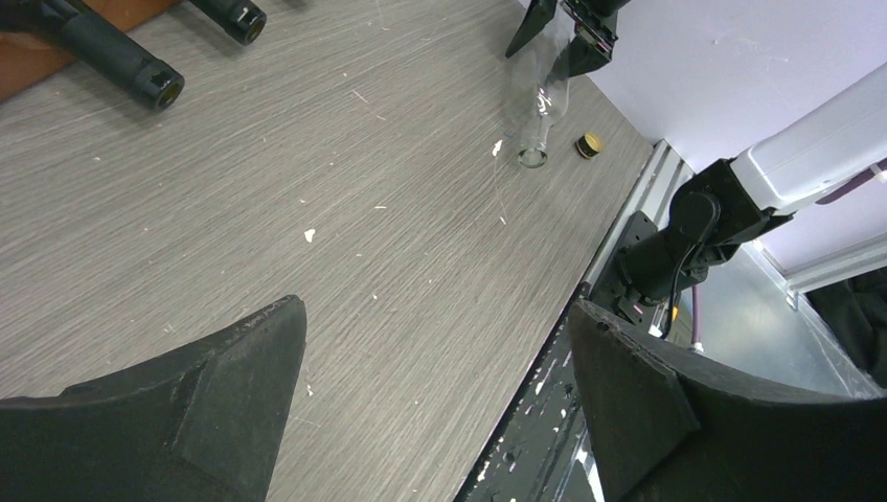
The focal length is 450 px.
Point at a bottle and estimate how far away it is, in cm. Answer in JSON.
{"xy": [537, 99], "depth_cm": 50.5}
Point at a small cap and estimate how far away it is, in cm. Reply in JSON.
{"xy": [589, 145], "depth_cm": 53.3}
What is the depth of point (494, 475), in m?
0.306
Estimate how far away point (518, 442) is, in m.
0.327
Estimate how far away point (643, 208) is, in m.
0.564
